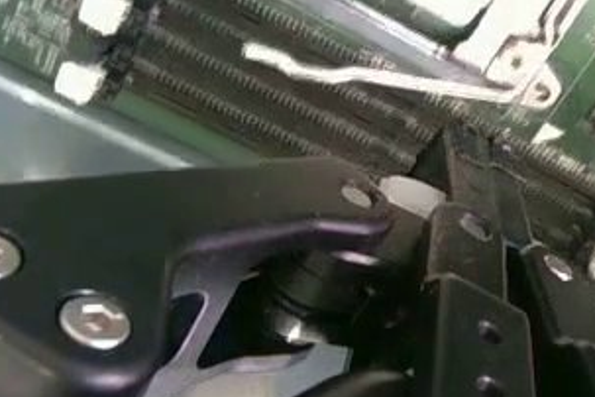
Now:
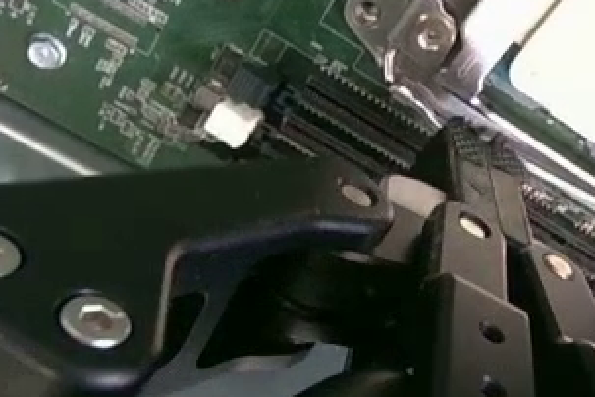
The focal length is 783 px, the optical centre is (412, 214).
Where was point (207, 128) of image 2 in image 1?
[82, 14]
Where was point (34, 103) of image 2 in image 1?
out of view
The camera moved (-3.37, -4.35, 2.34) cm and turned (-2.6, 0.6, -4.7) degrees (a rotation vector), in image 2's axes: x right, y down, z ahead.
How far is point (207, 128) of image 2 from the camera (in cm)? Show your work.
In image 1: (82, 14)
Lens distortion: small
Corrected for the turn = (82, 14) rotated by (2.6, -0.6, 4.7) degrees = (87, -53)
Disparity in y = -53 − 128 = -181 px
Pixels from centre = -53 − 214 = -267 px
Depth = (focal length × move down − pixels from centre × move ahead) ÷ disparity = (783 × (-4.35) − (-267) × 2.34) ÷ (-181) = (-3406.05 − (-624.78)) ÷ (-181) = -2781.27 ÷ (-181) = 15.4 cm
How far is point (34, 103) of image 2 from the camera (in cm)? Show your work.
In image 1: out of view, so can't triangulate
Depth by eye ≈ 17.2 cm
